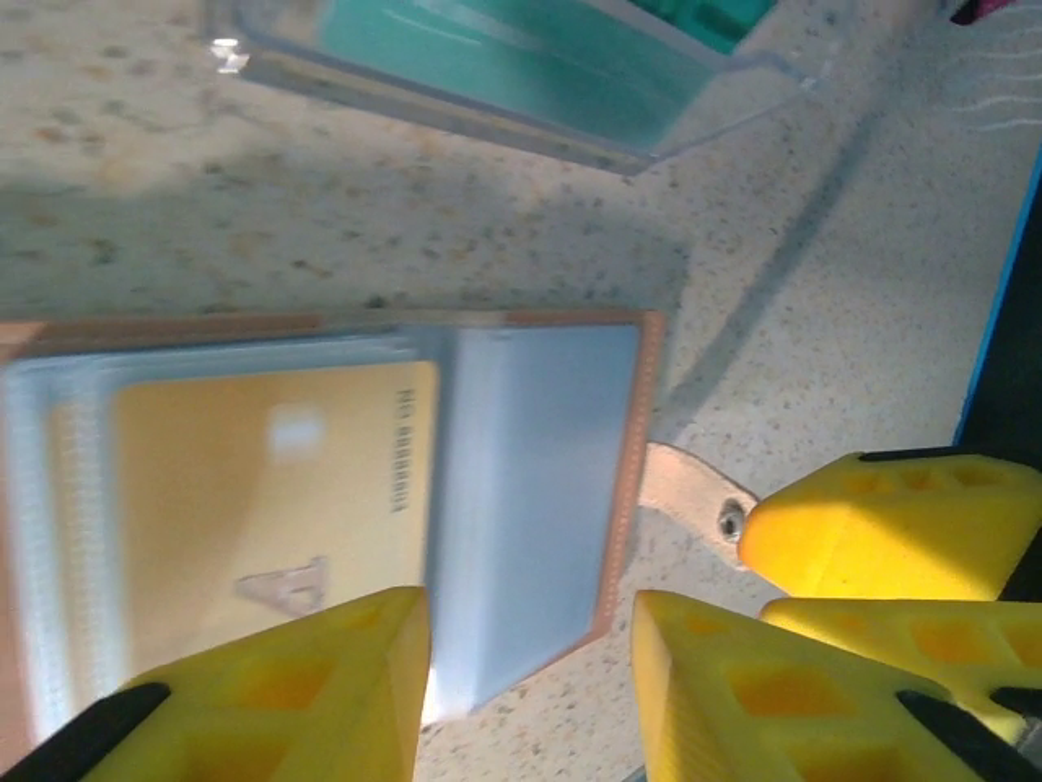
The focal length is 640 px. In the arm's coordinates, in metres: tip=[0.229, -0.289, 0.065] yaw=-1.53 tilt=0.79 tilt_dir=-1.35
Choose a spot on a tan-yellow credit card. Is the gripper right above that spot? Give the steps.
Tan-yellow credit card: pixel (243, 489)
Going straight down, the gripper lands at: (378, 518)
Gap right in the image ≈ -0.023 m
Gap up in the image ≈ 0.014 m
Image right, in the arm's axes = (cos(yaw), sin(yaw)) = (cos(-1.53), sin(-1.53)) = (0.041, -0.999)
Image up, in the arm's axes = (-sin(yaw), cos(yaw)) = (0.999, 0.041)
Move = gap right × image right + gap up × image up = -0.023 × (0.041, -0.999) + 0.014 × (0.999, 0.041) = (0.013, 0.024) m
Target = tip + move = (0.229, -0.289) + (0.013, 0.024) = (0.242, -0.265) m
Distance to move = √(0.013² + 0.024²) = 0.027 m
Lined up (within 0.02 m)? 0.027 ≥ 0.02, so no
